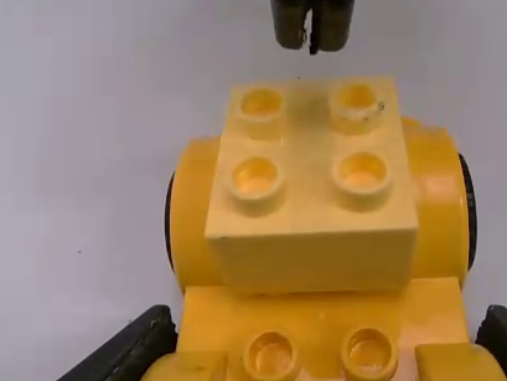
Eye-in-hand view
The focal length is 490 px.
[INFO] fingertips → the black-rimmed wheel: 4 cm
[INFO] Up/down to aim the fingers at the paler yellow four-stud block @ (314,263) (camera frame): up
